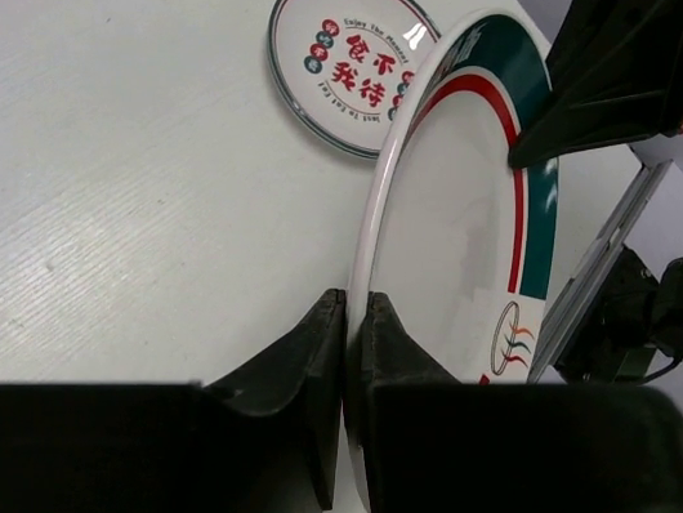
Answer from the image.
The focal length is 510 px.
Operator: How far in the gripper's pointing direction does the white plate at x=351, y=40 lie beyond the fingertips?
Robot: That'd be 40.1 cm.
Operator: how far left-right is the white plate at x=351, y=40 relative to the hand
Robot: That's 2.1 cm to the left.
